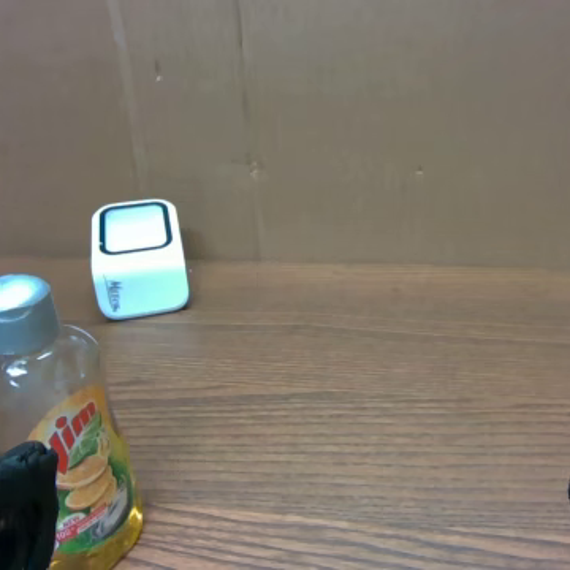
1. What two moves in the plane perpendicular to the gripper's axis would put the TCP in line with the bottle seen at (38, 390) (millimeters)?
129 millimeters left, then 66 millimeters down.
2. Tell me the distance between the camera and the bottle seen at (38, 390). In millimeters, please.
About 226 millimeters.
